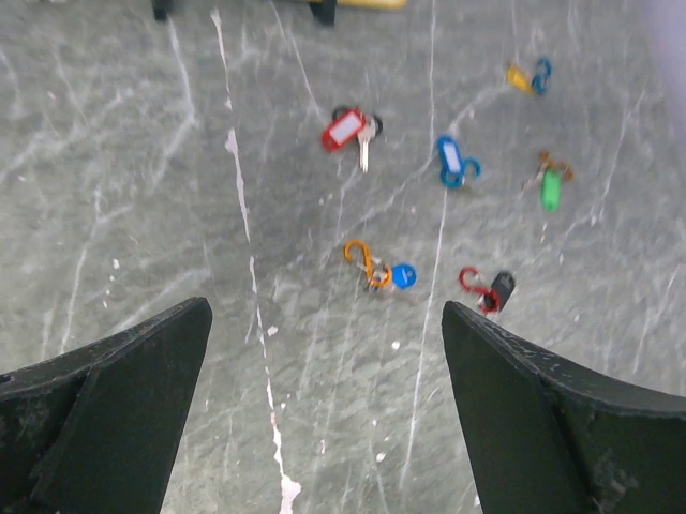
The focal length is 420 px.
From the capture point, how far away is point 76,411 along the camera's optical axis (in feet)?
0.253

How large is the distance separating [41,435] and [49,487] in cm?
1.1

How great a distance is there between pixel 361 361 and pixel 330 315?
1.91 inches

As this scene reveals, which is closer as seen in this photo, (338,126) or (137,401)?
(137,401)

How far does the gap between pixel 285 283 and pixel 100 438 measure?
271 mm

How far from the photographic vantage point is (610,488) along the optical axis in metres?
0.063

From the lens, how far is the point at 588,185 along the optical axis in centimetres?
50.1

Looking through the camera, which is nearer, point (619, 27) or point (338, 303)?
point (338, 303)

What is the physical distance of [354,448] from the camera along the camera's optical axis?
0.349m

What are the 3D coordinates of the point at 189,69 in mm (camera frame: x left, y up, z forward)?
(132, 165, 359)

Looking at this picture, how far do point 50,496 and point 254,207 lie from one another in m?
0.299

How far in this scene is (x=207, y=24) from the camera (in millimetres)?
372

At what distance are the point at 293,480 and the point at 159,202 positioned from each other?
24.3cm

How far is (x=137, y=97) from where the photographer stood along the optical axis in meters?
0.340

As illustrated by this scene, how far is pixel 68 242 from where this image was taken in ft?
1.000

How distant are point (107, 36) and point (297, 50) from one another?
0.161 meters

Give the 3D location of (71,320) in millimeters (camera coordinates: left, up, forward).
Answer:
(193, -44, 297)

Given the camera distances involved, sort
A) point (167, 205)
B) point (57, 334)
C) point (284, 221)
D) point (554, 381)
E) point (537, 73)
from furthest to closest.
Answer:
point (537, 73)
point (284, 221)
point (167, 205)
point (57, 334)
point (554, 381)

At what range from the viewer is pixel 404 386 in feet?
1.226

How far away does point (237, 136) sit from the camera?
0.363 meters

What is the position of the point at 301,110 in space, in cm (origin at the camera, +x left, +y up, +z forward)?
(3.7, 13.8, 38.8)

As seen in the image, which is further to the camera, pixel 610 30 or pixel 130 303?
pixel 610 30

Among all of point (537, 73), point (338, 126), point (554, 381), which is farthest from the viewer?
point (537, 73)
